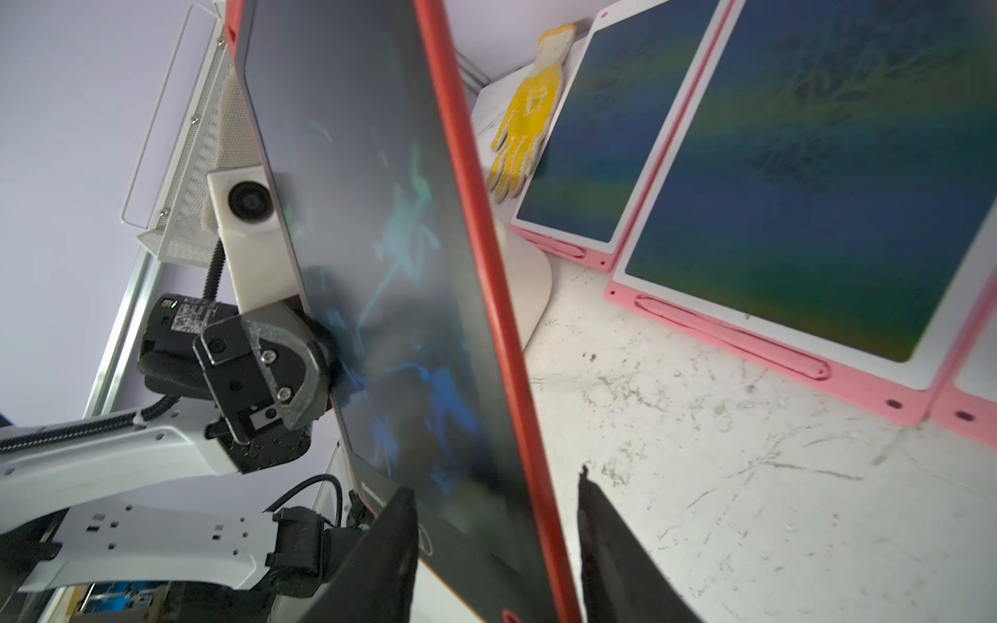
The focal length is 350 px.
Question: If the gripper moves 3 in in the direction it points, is it still short of the tablet near (811, 245), or not? Answer yes or no.
Answer: yes

Question: is the tablet near (811, 245) more right than the gripper fingers
Answer yes or no.
Answer: yes

